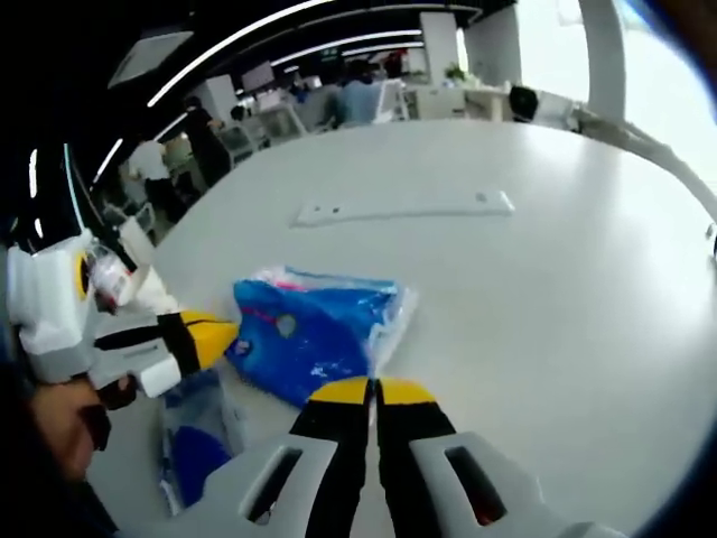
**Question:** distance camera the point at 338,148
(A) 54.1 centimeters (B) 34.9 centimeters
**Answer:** A

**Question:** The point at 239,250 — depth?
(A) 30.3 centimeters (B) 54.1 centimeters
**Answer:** A

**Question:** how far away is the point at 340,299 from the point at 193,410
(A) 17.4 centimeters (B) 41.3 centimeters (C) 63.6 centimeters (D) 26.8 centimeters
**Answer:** A

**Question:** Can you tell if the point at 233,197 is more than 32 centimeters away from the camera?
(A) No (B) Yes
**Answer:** B

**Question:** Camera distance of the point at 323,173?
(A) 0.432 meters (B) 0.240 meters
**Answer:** A

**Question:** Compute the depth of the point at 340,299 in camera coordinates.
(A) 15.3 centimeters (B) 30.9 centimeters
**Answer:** A

